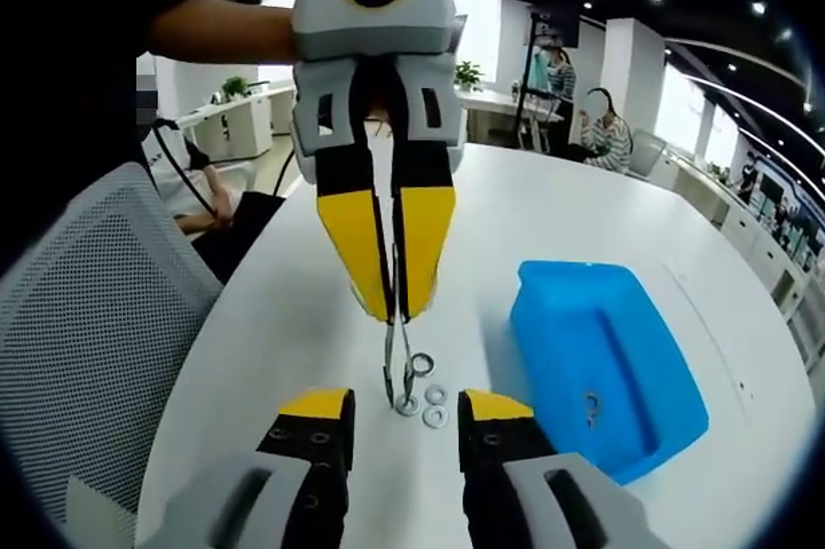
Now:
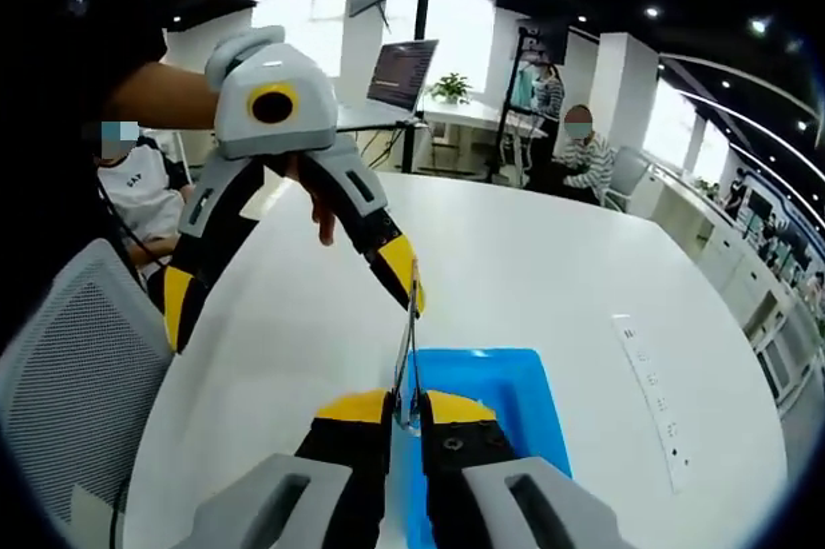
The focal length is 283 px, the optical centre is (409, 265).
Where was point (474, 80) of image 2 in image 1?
[485, 69]
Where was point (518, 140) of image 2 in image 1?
[535, 124]
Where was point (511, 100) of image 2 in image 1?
[528, 84]
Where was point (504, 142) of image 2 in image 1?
[522, 127]
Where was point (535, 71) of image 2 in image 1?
[547, 56]
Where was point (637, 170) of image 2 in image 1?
[652, 153]
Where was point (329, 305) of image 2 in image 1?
hidden
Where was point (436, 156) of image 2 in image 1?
hidden
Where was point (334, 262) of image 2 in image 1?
hidden
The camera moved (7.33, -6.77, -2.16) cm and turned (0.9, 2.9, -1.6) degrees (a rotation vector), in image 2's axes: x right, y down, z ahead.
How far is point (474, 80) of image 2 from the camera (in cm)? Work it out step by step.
Match in image 1: (485, 69)
Lens distortion: too large to triangulate
Estimated depth ~ 335.6 cm
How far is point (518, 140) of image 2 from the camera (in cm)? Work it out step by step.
Match in image 1: (535, 124)
Lens distortion: too large to triangulate
Estimated depth ~ 197.0 cm
